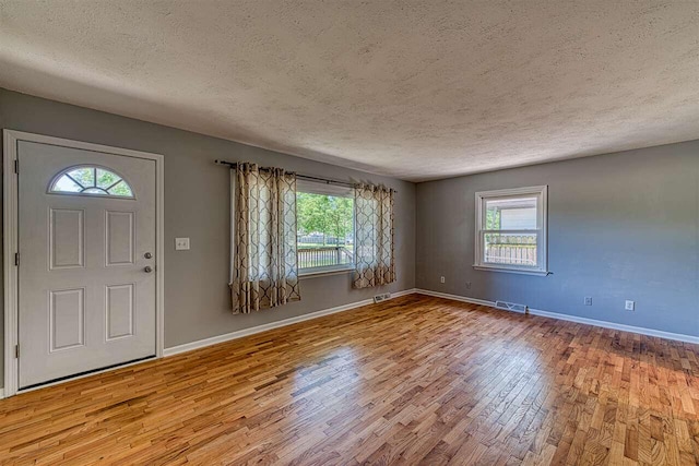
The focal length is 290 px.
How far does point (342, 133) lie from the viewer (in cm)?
320

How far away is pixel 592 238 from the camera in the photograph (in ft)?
13.4

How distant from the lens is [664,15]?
1.43 metres

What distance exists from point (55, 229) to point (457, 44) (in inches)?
131

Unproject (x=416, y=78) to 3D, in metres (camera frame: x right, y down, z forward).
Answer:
(0.47, -1.08, 2.04)

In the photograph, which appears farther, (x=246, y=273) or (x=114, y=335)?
(x=246, y=273)

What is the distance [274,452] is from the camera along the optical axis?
5.56ft

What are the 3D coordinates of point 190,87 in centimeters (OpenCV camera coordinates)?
(-120, -109, 221)

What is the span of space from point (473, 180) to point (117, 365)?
218 inches

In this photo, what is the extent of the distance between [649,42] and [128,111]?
12.5ft

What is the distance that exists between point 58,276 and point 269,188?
6.95 ft

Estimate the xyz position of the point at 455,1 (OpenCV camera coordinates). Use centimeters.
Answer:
(49, -107, 136)

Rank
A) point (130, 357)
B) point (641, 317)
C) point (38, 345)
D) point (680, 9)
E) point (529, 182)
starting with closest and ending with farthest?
point (680, 9), point (38, 345), point (130, 357), point (641, 317), point (529, 182)

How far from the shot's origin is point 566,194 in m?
4.29

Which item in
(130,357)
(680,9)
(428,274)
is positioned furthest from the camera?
(428,274)

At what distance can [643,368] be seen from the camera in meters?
2.77

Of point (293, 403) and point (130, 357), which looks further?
point (130, 357)

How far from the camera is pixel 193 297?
3.21 m

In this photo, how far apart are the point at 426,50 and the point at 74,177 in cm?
301

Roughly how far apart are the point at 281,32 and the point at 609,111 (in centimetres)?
283

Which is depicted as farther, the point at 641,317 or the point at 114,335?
the point at 641,317

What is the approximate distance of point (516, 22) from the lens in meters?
1.49

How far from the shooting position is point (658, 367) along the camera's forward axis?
2789 millimetres
